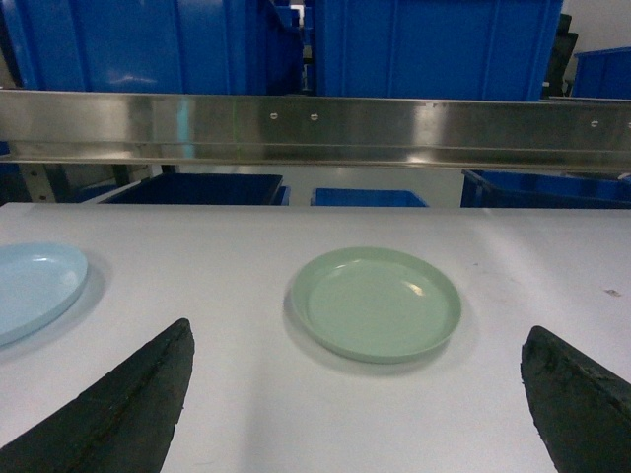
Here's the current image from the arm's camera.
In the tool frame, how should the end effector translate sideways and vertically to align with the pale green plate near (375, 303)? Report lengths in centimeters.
4.6 cm right, 21.1 cm down
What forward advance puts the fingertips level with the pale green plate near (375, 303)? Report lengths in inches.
10.9 in
